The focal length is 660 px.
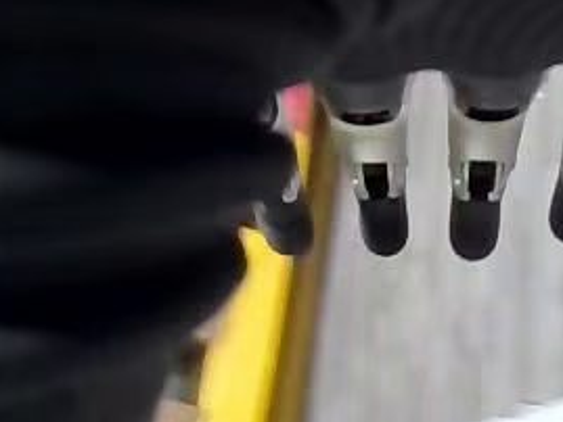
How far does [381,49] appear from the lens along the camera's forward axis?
90 mm

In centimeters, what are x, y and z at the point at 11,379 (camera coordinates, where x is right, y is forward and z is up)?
(-2.6, 6.8, -1.7)

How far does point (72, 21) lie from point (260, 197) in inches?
1.00

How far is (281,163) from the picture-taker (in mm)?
78

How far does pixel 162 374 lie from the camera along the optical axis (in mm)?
98

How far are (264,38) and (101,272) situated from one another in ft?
0.09

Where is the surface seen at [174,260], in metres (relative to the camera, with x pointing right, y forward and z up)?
(-0.011, 0.073, -0.005)

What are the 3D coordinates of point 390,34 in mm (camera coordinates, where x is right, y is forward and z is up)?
(14, 86, 22)

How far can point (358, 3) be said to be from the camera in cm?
7.3

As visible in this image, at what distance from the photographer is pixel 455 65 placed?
96mm

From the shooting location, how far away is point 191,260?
0.246 feet

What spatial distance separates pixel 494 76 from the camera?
9.9 cm

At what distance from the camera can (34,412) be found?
0.08m

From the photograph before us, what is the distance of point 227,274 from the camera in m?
0.09
